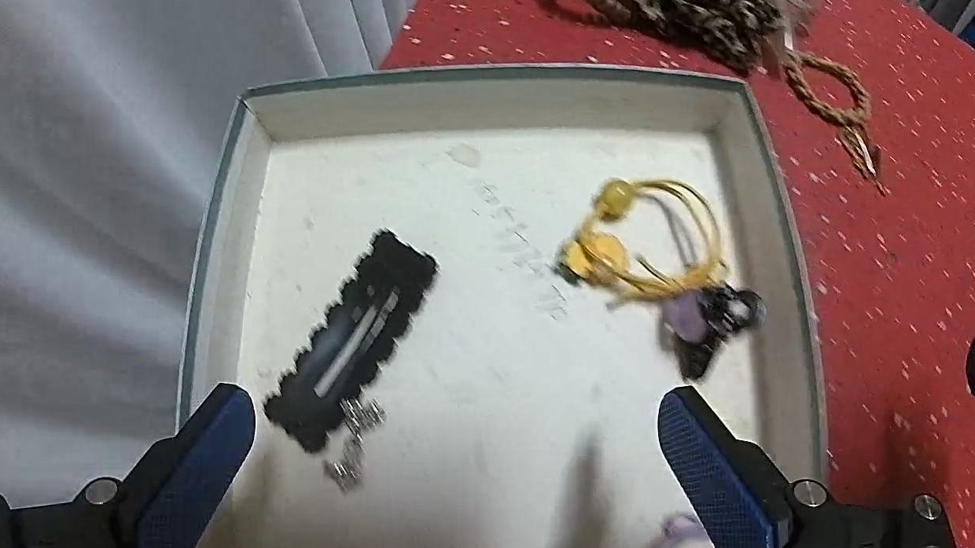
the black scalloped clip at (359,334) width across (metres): 0.025
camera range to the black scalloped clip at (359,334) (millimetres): 166
